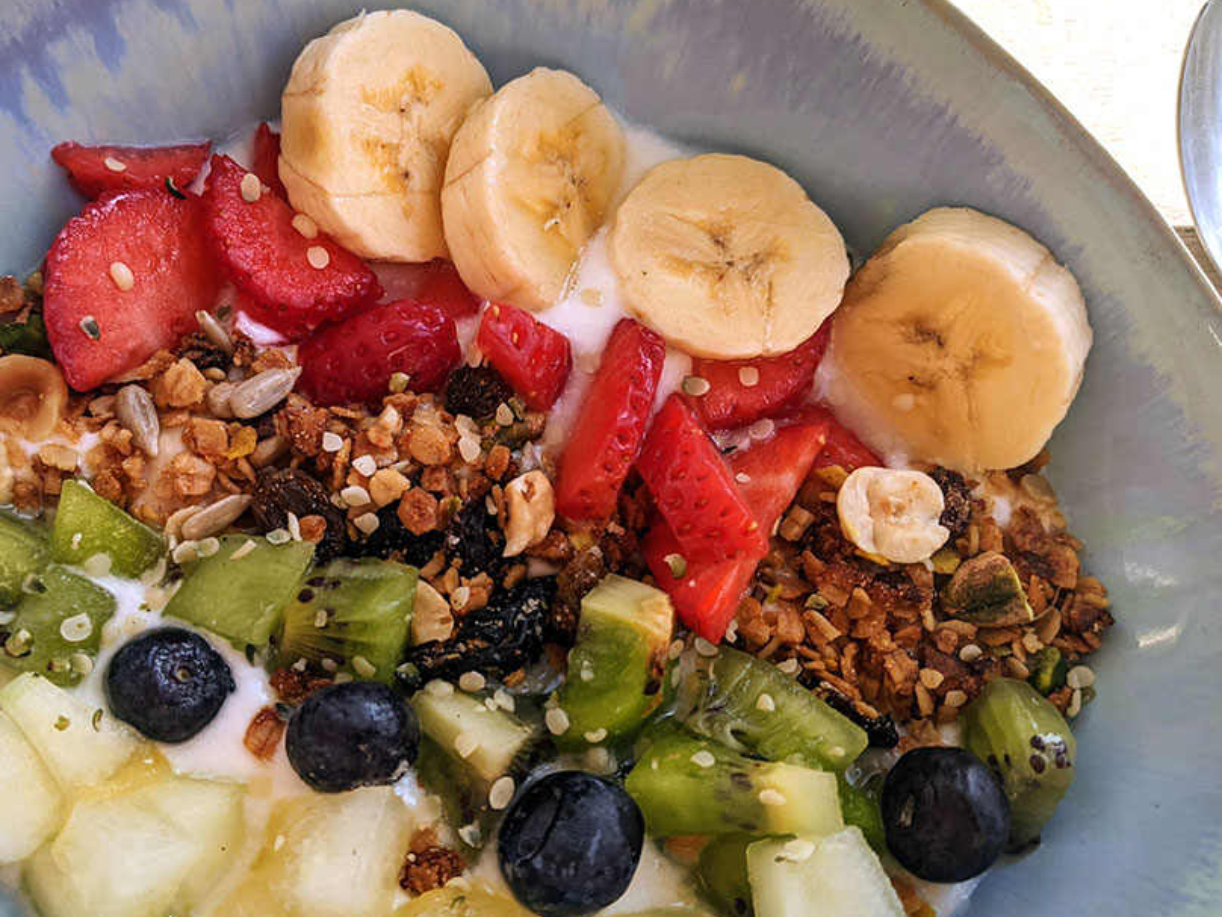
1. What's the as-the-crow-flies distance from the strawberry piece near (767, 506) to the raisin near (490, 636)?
Somewhere around 3.6 centimeters.
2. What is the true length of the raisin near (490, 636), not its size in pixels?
That's around 1.9 centimeters.
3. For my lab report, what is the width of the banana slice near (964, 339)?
It measures about 3.1 centimeters.
